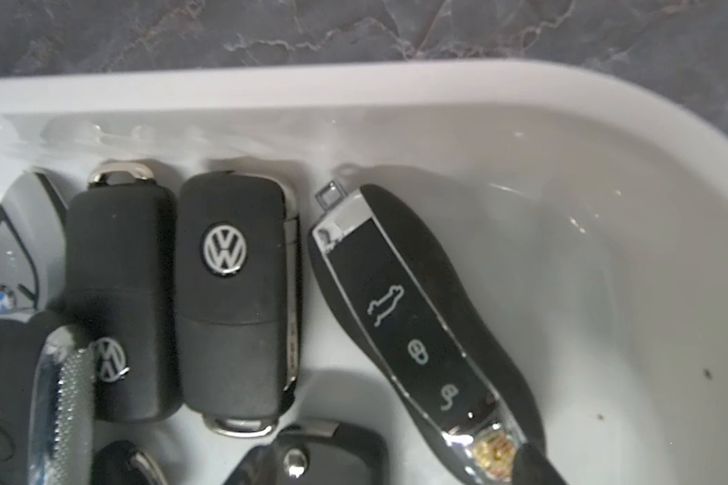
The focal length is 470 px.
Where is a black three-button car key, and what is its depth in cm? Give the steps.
Location: (121, 218)
Endpoints: (64, 293), (171, 290)
Size in pixels = √((171 - 64)² + (293 - 290)²) = 107 px
Real size ≈ 3.2 cm
Distance = focal length × real size / size in pixels = 470 × 3.2 / 107 = 14.1 cm
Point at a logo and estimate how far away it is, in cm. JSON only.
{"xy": [223, 241], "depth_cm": 12.4}
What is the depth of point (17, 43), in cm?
16.0
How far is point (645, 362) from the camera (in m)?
0.119
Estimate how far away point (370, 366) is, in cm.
13.3
